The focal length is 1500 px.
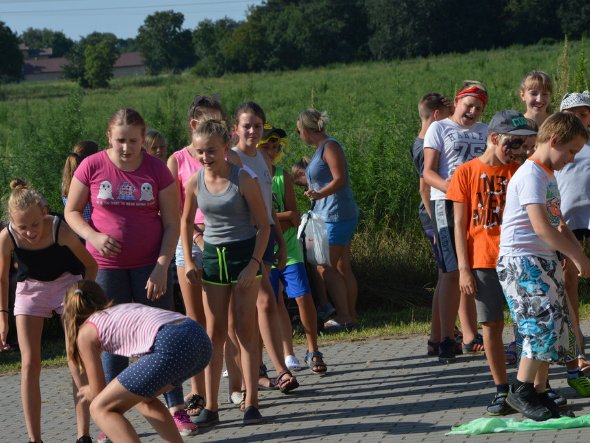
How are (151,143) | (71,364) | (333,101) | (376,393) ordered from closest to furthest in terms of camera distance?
(71,364) < (376,393) < (151,143) < (333,101)

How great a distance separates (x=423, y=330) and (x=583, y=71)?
20.4 feet

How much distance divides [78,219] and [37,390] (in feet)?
3.61

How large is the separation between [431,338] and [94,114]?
149ft

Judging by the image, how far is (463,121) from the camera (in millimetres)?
12009

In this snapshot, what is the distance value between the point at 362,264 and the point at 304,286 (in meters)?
6.98

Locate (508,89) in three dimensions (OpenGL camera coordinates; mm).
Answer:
(7287, 4485, -51243)

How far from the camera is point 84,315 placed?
8037 millimetres

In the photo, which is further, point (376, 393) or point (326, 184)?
point (326, 184)

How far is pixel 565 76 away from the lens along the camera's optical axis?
64.9 ft

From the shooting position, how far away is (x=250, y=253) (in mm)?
9791

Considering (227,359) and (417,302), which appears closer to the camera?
(227,359)

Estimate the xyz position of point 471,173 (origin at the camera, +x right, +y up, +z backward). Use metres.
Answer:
(1.11, 0.30, -9.42)

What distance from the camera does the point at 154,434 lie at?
9771 mm

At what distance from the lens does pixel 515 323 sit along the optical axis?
889 centimetres

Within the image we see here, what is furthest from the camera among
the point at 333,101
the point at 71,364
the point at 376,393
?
the point at 333,101

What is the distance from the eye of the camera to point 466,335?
41.1 feet

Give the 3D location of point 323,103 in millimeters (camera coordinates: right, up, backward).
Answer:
(1307, 5390, -68744)

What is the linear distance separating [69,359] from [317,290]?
8.65 metres

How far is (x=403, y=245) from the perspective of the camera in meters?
19.4

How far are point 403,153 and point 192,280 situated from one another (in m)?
10.8

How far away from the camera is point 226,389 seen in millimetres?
11972

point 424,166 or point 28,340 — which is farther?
point 424,166
